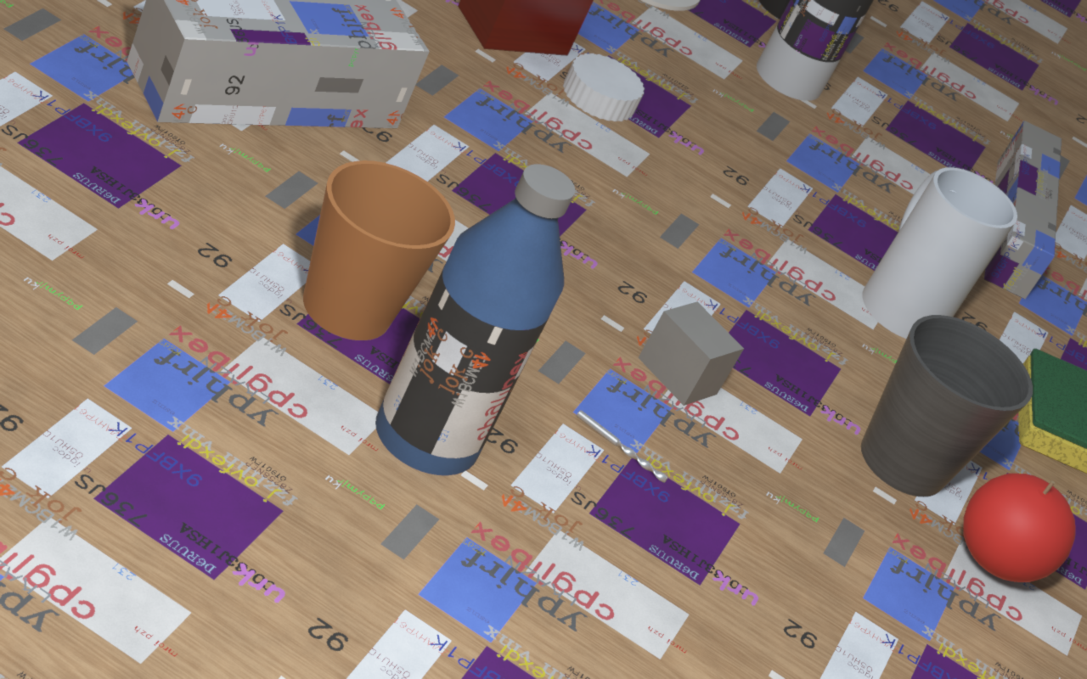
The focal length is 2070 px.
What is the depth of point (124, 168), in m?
1.315
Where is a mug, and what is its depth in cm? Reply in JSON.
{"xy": [938, 249], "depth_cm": 146.9}
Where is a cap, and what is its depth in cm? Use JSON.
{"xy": [603, 87], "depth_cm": 157.9}
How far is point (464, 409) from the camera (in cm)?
117.8
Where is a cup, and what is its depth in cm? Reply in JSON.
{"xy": [935, 417], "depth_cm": 132.2}
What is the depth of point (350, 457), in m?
1.194
